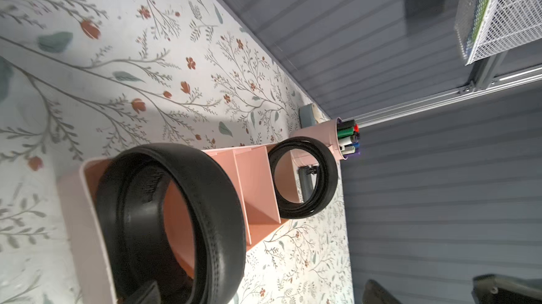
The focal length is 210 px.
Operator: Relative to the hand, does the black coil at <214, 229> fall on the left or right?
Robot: For the black coil at <214, 229>, it's left.
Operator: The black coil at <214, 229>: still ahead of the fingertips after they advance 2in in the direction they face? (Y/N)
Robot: N
